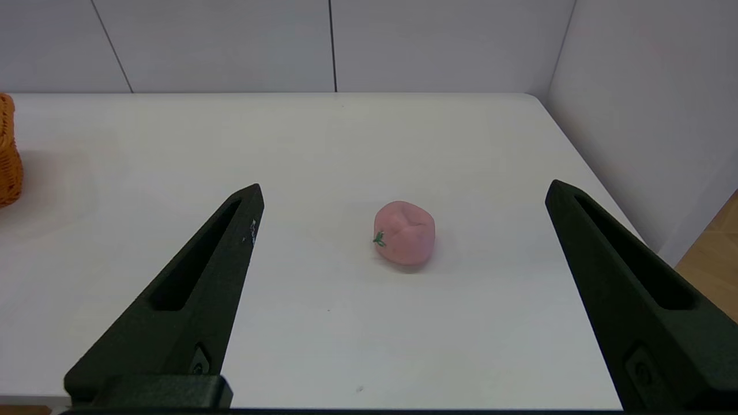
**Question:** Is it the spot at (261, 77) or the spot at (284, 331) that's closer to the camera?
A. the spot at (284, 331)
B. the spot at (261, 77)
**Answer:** A.

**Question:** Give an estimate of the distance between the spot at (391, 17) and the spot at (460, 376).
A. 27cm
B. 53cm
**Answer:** B.

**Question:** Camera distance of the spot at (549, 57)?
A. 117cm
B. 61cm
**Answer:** B.

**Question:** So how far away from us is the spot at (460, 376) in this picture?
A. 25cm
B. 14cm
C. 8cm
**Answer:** A.

